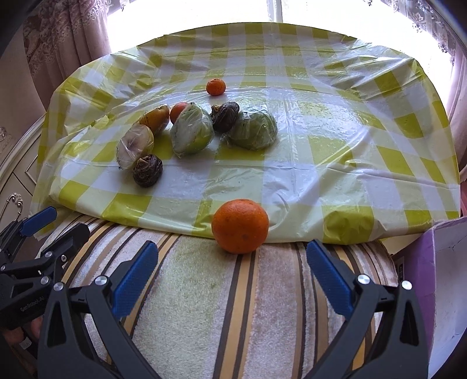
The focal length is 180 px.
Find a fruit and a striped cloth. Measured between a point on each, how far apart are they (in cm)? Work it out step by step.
Fruit: at (240, 223), depth ~ 11.8 cm
Striped cloth: at (216, 313), depth ~ 9.7 cm
Offset across the image ~ 6.1 cm
Depth offset = 11.8 - 9.7 = 2.1 cm
Distance = sqrt(offset across the image**2 + depth offset**2) = sqrt(6.1**2 + 2.1**2) = 6.5 cm
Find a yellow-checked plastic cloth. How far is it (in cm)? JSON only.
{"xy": [360, 163], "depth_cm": 17.5}
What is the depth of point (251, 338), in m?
0.081
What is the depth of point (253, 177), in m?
0.178
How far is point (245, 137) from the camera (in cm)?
19.4
